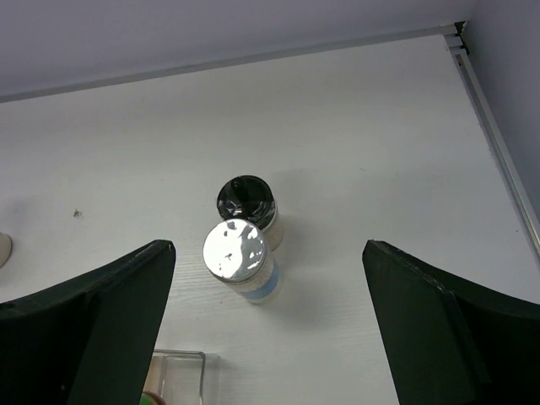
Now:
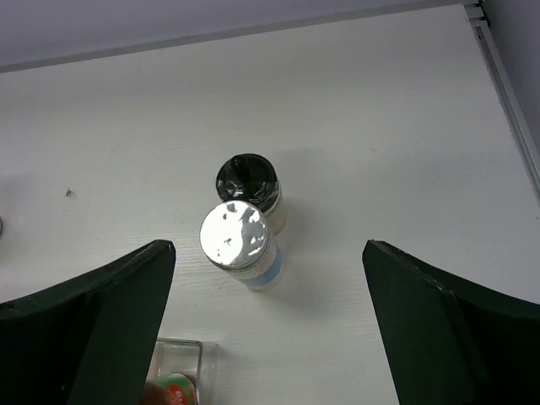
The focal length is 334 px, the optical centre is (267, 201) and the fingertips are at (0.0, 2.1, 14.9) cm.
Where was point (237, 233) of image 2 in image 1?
[237, 249]
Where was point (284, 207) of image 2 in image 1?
[281, 224]
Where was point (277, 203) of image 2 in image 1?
[273, 221]
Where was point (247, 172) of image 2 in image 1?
[246, 192]
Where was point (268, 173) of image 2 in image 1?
[265, 193]
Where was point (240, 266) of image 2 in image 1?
[239, 278]
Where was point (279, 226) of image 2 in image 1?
[276, 242]
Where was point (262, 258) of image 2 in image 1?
[260, 272]
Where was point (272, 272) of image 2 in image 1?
[270, 285]
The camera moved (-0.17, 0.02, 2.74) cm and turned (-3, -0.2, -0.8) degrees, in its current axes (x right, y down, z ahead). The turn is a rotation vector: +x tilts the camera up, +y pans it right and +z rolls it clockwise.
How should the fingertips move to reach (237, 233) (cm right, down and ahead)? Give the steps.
In image 1: (237, 249)
Lens distortion: small
Corrected for the turn = (237, 249) rotated by (3, 0.2, 0.8) degrees = (238, 231)
Disparity in y = 231 - 233 = -2 px, too small to triangulate
Estimated depth: about 26.9 cm
Right of the camera = (x - centre x) * depth / focal length = (237 - 267) * 26.9 / 334 = -2.4 cm
Down from the camera = (y - centre y) * depth / focal length = (233 - 201) * 26.9 / 334 = 2.6 cm
From the fingertips = (right, down, depth) - fingertips = (-2.4, 2.6, 26.9) - (0.0, 2.1, 14.9) = (-2.4, 0.5, 12.0) cm
Would the fingertips close on that exact spot? no
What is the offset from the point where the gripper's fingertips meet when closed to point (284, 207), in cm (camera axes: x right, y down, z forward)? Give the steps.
In image 1: (281, 224)
Lens distortion: small
Corrected for the turn = (281, 224) rotated by (3, 0.2, 0.8) degrees = (282, 207)
Disparity in x = 282 - 284 = -2 px, too small to triangulate
Estimated depth: about 40.0 cm
Right of the camera = (x - centre x) * depth / focal length = (284 - 267) * 40.0 / 334 = 2.0 cm
Down from the camera = (y - centre y) * depth / focal length = (207 - 201) * 40.0 / 334 = 0.7 cm
From the fingertips = (right, down, depth) - fingertips = (2.0, 0.7, 40.0) - (0.0, 2.1, 14.9) = (2.0, -1.4, 25.1) cm
Would the fingertips close on that exact spot? no
